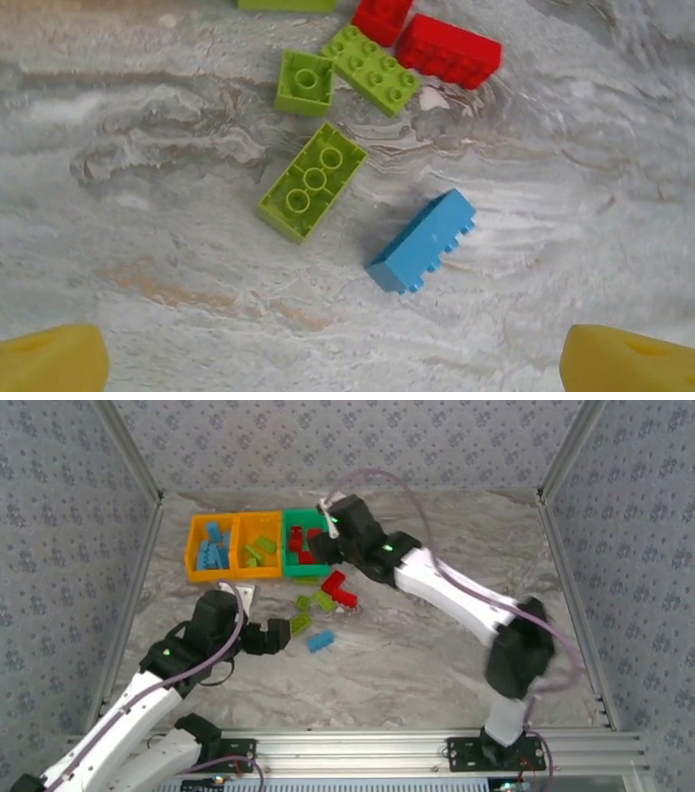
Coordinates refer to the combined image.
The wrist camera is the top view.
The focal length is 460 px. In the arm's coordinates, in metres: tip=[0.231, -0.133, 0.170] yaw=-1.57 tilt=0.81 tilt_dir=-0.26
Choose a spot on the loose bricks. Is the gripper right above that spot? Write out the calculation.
Loose bricks: pixel (311, 181)
Going straight down, the gripper lands at: (253, 342)
Offset right in the image ≈ 0.028 m
Offset up in the image ≈ 0.086 m
Image right, in the arm's axes = (cos(yaw), sin(yaw)) = (cos(-1.57), sin(-1.57)) = (0.001, -1.000)
Image up, in the arm's axes = (-sin(yaw), cos(yaw)) = (1.000, 0.001)
Move = offset right × image right + offset up × image up = 0.028 × (0.001, -1.000) + 0.086 × (1.000, 0.001) = (0.086, -0.028) m
Target = tip + move = (0.231, -0.133) + (0.086, -0.028) = (0.317, -0.161) m
Distance to move = √(0.086² + (-0.028)²) = 0.090 m
Lined up (within 0.02 m)? 0.090 ≥ 0.02, so no
